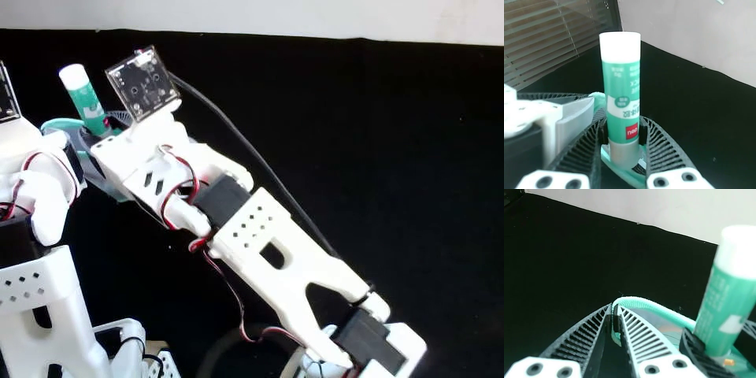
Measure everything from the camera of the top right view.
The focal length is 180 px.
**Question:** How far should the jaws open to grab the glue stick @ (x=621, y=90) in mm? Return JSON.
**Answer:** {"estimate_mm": 22}

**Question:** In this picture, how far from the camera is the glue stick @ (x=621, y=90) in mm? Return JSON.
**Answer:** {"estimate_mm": 105}

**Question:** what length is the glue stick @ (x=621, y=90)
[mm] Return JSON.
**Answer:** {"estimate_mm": 91}

